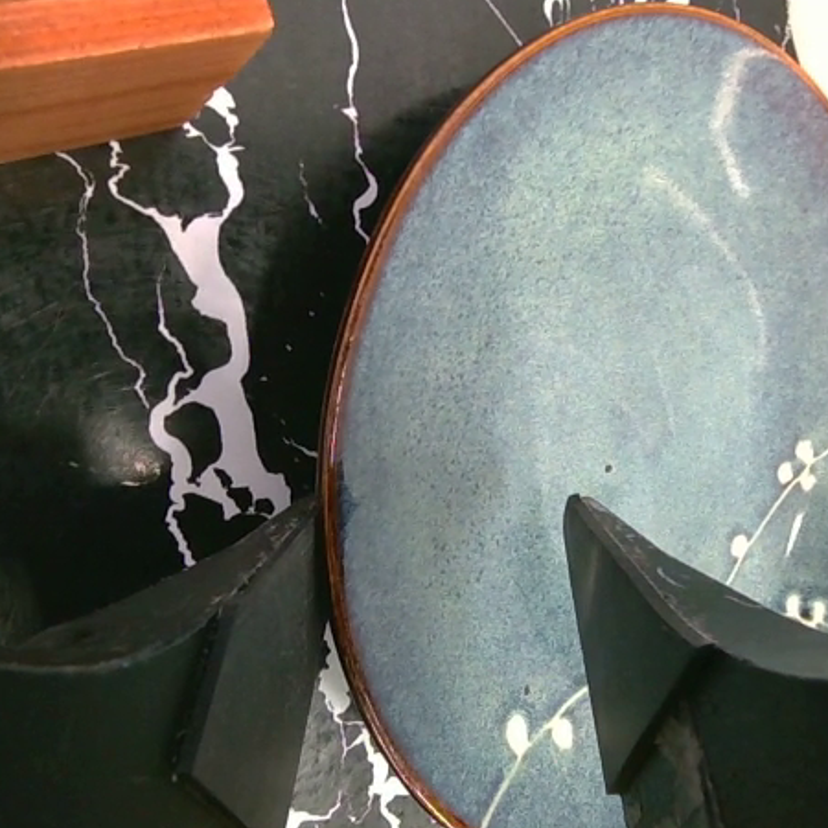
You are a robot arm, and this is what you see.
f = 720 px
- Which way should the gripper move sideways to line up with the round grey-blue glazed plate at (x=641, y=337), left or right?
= right
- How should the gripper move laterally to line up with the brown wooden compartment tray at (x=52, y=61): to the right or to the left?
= left
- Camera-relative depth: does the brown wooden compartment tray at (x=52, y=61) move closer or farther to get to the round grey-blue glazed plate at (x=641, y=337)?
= farther
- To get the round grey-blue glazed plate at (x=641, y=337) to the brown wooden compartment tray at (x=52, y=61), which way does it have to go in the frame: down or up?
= up
